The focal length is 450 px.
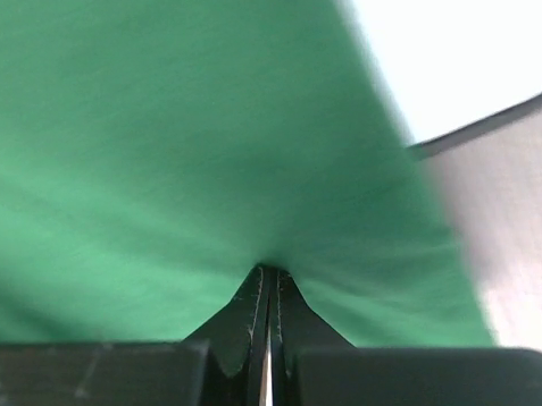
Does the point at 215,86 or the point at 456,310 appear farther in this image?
the point at 456,310

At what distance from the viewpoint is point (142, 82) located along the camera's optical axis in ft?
0.339

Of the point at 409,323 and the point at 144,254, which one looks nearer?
the point at 144,254

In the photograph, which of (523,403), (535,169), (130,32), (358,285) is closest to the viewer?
(523,403)

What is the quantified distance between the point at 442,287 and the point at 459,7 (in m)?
0.105

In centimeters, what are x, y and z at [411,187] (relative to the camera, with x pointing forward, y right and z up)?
(13.2, 4.2, 0.5)

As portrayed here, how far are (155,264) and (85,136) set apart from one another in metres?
0.055

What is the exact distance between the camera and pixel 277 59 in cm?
10.1

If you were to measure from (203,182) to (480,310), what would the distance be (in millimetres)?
129

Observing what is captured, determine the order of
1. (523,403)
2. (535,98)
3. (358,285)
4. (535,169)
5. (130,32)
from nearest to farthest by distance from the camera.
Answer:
(523,403)
(130,32)
(535,98)
(535,169)
(358,285)

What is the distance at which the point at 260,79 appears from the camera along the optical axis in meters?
0.104

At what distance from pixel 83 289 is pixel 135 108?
8.6cm

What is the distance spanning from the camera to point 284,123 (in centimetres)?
11.3

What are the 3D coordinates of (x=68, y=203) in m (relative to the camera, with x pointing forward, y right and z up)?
(0.128, -0.058, 0.000)

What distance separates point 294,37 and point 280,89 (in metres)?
0.013

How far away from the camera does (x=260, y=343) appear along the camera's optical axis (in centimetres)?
8.7

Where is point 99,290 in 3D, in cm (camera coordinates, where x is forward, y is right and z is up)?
(16.4, -6.3, -3.3)

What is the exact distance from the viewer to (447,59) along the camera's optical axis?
10.6cm

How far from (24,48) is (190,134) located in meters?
0.040

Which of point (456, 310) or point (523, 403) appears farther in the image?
point (456, 310)

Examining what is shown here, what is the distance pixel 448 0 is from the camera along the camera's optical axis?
95 millimetres

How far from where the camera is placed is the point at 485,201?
0.148 m

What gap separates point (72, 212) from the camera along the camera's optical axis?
13.1 cm
